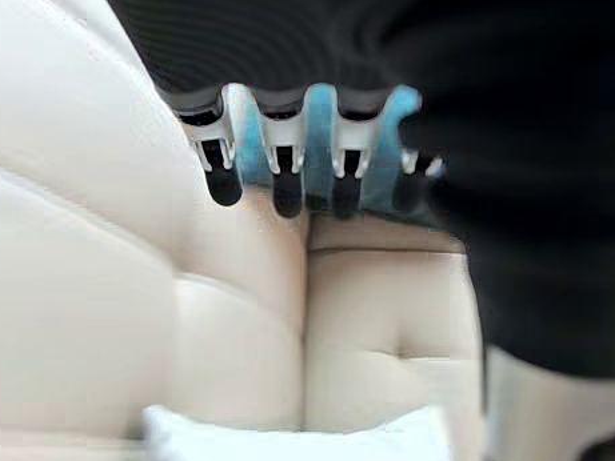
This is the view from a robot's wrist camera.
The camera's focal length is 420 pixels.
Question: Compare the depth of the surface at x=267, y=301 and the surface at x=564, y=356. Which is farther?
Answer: the surface at x=267, y=301

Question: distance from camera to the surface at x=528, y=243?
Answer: 2.1 inches

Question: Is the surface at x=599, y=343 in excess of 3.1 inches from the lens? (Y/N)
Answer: N

